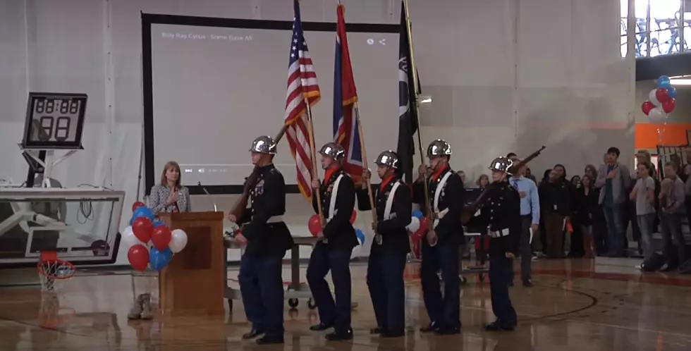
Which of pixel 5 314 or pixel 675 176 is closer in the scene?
pixel 5 314

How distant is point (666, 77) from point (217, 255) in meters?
13.3

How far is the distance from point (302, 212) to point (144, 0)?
4.79 metres

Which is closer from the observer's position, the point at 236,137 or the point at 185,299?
the point at 185,299

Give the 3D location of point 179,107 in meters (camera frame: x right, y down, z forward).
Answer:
(-2.78, -1.14, 16.02)

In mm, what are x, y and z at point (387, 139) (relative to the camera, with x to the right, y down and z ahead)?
(759, -644, 17328)

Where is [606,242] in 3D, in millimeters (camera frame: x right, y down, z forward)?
(5066, 1306, 18578)

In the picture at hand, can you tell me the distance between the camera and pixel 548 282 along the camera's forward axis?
14.0 meters

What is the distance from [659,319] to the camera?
1002 cm

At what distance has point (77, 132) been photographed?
1381 cm

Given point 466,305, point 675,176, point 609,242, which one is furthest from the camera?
point 609,242

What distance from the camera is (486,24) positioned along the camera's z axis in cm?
1908

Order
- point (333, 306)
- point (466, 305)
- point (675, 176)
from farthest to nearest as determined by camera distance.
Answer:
point (675, 176) → point (466, 305) → point (333, 306)

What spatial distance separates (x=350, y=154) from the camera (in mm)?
10547

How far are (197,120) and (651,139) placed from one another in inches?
576

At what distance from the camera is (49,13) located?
1628 cm

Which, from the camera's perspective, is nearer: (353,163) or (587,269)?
(353,163)

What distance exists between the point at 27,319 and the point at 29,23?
7.50m

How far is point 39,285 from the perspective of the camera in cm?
1387

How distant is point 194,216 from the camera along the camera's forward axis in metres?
10.5

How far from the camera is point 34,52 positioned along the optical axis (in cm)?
1616

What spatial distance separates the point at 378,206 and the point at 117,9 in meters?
9.40

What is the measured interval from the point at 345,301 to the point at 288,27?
356 inches
